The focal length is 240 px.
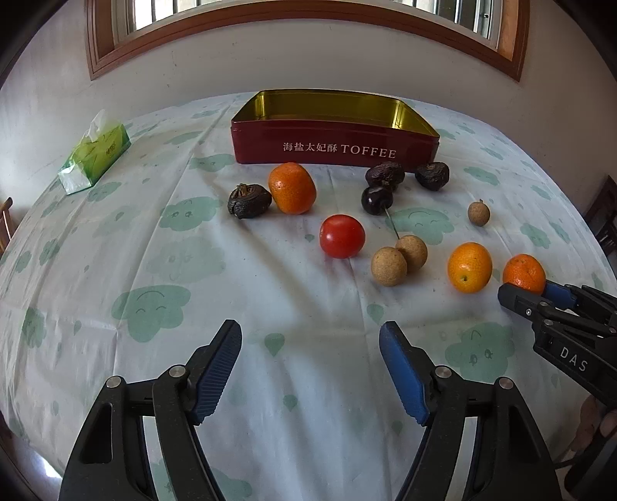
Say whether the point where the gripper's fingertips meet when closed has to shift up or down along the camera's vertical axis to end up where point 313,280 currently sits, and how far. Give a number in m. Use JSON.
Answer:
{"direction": "up", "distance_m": 0.022}

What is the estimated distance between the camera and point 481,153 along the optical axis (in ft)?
1.070

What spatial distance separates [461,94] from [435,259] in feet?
2.565

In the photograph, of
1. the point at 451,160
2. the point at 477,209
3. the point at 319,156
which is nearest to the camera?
the point at 477,209

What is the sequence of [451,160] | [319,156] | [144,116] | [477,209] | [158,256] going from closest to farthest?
1. [158,256]
2. [477,209]
3. [319,156]
4. [451,160]
5. [144,116]

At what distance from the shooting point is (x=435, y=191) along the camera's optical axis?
226 millimetres

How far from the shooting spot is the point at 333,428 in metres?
0.099

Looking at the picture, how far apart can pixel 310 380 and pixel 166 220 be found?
0.602 feet

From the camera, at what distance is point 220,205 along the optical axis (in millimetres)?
197

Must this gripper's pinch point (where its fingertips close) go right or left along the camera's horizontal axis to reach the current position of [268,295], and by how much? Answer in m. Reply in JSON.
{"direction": "left", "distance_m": 0.027}

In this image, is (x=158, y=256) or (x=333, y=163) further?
(x=333, y=163)

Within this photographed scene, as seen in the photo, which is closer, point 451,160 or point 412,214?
point 412,214

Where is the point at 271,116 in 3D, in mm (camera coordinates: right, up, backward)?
(-66, 242, -340)

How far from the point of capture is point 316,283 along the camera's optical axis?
15.4 centimetres

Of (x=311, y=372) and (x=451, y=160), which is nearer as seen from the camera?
(x=311, y=372)

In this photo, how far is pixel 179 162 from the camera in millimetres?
256

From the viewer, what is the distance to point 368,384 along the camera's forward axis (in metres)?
0.114

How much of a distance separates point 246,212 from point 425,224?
154 millimetres

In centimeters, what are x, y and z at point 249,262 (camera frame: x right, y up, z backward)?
(-4.3, -0.1, -16.2)

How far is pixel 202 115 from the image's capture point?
381 mm

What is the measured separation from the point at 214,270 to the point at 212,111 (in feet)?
1.383

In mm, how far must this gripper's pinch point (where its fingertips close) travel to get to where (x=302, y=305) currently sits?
16

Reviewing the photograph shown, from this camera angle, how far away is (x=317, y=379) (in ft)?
0.380

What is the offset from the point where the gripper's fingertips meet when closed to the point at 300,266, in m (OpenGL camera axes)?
(-0.006, 0.031, -0.032)

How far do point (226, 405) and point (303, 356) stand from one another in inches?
2.05

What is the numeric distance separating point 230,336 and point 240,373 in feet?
0.115

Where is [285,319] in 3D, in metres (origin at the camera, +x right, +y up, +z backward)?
(-0.015, -0.035, -0.137)
